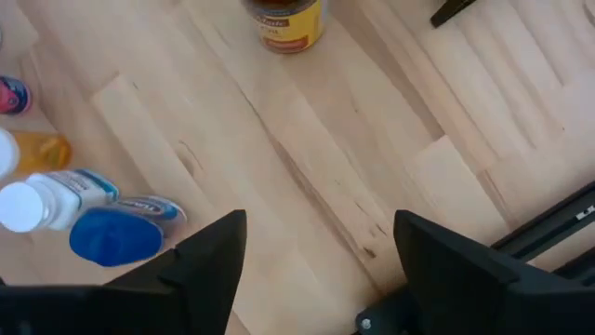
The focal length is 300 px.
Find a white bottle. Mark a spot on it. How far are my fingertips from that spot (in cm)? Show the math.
Where the fingertips would meet: pixel (325, 220), depth ≈ 10.9 cm
White bottle: pixel (44, 201), depth ≈ 23.5 cm
Forward = object depth - fingertip depth = 23.5 - 10.9 = 12.6 cm
Right of the fingertips ≈ -20.8 cm
Down from the fingertips ≈ 0.7 cm
Distance = √(forward² + right² + down²) = √(12.6² + (-20.8)² + 0.7²) = 24.3 cm
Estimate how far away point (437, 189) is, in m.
0.299
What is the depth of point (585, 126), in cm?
28.9
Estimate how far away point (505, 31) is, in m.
0.286
